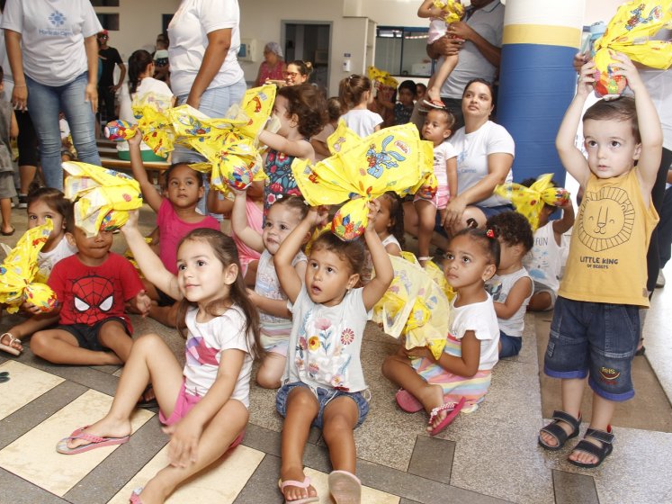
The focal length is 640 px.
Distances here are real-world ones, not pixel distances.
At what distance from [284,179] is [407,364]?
3.97 ft

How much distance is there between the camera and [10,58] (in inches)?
138

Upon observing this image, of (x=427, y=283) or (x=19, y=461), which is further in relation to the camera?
(x=427, y=283)

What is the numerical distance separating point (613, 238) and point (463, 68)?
7.68 ft

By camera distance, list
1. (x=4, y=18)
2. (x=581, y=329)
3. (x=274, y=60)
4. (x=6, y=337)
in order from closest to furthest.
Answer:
(x=581, y=329), (x=6, y=337), (x=4, y=18), (x=274, y=60)

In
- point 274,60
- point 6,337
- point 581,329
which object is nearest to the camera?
point 581,329

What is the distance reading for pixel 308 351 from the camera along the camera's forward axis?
2.17 m

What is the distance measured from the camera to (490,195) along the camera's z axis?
3.51 metres

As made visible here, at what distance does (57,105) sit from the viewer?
381 cm

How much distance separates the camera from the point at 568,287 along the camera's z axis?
2126 millimetres

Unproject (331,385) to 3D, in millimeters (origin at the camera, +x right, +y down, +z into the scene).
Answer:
(-15, 452, 2151)

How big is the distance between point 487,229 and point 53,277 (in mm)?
1779

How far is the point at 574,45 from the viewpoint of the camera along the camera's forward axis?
163 inches

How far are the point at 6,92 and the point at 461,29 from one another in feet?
11.7

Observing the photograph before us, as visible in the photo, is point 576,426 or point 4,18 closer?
point 576,426

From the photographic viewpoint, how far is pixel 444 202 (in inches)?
143

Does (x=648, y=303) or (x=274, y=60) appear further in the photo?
(x=274, y=60)

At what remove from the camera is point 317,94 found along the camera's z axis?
3.26 meters

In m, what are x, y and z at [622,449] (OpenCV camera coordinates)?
(0.98, 0.68, 2.17)

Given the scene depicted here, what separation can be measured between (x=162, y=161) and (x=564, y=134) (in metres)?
4.51

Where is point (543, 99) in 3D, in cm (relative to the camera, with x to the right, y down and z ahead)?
(133, -97, 404)

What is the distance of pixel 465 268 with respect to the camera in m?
2.43

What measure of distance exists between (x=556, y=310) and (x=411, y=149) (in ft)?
2.47
